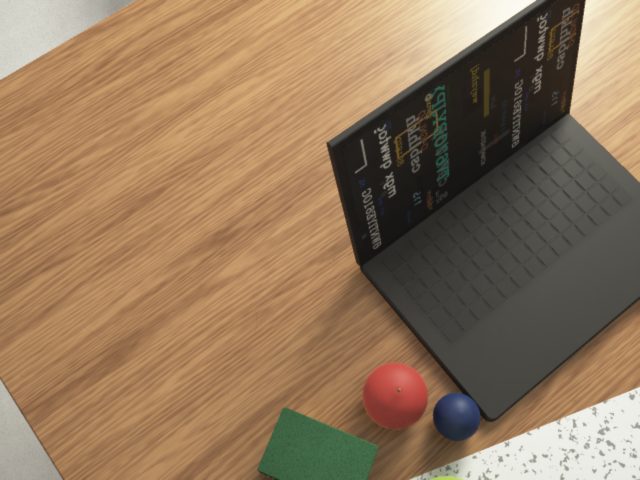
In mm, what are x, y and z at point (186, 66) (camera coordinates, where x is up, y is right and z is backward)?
(206, -158, -854)

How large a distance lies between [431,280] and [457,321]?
5.0 cm

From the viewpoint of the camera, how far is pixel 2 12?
196.6cm

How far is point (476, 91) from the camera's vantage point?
2.232 ft

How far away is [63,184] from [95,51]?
17.6cm

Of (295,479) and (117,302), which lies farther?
(117,302)

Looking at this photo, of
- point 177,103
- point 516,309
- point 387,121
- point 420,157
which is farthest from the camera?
point 177,103

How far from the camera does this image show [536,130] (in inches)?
31.45

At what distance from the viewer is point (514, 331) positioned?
0.73m

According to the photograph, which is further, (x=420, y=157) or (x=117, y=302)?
(x=117, y=302)

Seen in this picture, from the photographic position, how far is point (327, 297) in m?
0.75

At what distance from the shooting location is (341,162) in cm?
62.3

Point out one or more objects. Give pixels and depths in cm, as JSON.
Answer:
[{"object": "ball", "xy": [456, 416], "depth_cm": 66.6}]

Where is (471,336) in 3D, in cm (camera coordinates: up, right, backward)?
(-9.7, 15.3, -72.7)

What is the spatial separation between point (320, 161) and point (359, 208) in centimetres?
14.5

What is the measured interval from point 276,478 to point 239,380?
0.365 feet

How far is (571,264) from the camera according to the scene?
755mm

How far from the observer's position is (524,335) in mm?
728
